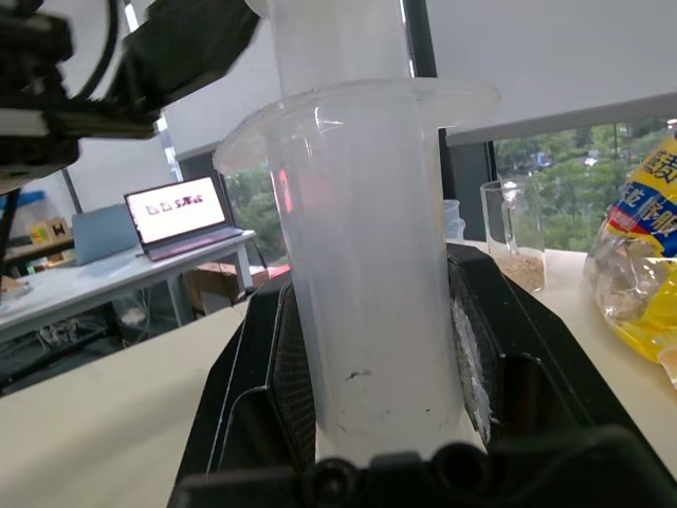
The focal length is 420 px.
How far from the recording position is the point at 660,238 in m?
0.292

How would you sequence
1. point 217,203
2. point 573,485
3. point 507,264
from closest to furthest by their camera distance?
1. point 573,485
2. point 507,264
3. point 217,203

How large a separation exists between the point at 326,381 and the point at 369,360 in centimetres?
1.1

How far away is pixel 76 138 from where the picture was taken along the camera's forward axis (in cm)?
14.3

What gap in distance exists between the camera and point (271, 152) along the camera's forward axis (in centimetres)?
7.9

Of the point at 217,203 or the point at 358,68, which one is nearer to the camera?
the point at 358,68

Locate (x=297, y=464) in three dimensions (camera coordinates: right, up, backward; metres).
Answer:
(-0.006, -0.033, -0.066)

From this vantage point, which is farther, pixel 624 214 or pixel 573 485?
pixel 624 214

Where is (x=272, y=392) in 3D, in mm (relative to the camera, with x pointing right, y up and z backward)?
(-9, -20, -62)

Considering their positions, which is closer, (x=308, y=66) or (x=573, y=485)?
(x=573, y=485)

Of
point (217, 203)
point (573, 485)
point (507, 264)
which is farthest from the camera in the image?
point (217, 203)

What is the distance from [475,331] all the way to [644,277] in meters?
0.306

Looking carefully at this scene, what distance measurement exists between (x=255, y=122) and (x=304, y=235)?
23mm

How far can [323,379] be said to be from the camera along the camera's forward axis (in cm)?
8.2

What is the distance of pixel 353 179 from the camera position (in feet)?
0.238

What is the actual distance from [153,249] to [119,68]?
3.954ft

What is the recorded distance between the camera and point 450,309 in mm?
81

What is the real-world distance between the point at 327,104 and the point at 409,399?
5.5cm

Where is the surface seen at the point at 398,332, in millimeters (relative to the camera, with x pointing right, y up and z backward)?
(12, -14, -76)

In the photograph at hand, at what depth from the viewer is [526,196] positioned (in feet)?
1.420

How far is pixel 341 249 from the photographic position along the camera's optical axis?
7.5 centimetres

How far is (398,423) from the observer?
0.080 metres

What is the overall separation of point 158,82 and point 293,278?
0.104 m
